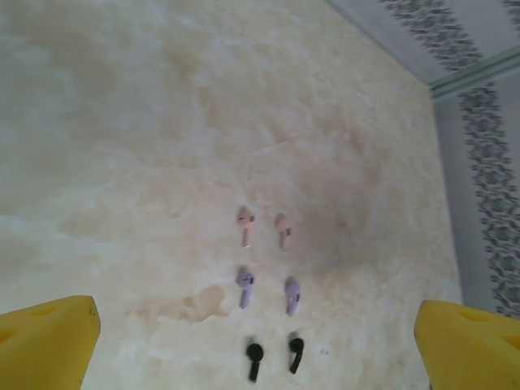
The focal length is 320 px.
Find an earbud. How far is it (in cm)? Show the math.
Pixel: (244, 279)
Edges: (240, 306), (246, 272)
Size in the image = √((246 - 240)² + (306 - 272)²) = 35 px
True size ≈ 3.0 cm
Distance = focal length · true size / size in the image = 320 · 3.0 / 35 = 27.4 cm
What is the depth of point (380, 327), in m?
0.423
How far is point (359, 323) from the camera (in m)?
0.394
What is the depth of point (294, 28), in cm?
42.0
